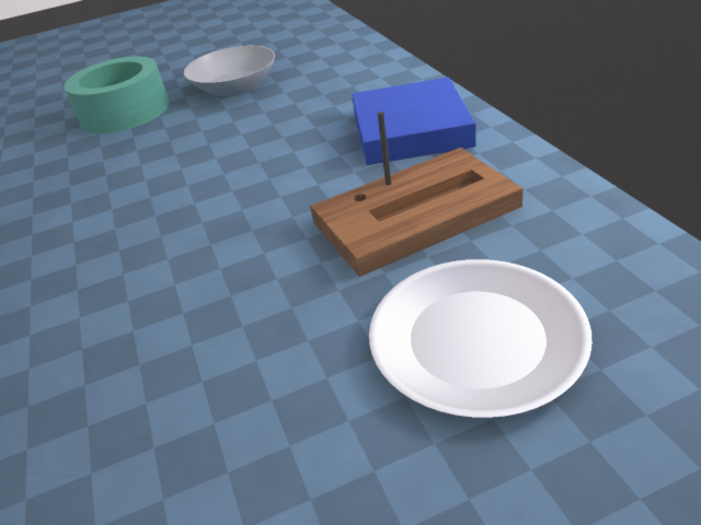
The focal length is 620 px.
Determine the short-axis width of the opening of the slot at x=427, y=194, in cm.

1.8

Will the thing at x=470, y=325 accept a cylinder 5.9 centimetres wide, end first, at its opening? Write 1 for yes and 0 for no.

1

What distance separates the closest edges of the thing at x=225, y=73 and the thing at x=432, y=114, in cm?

13.8

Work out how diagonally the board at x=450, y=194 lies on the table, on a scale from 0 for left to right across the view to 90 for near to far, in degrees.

26

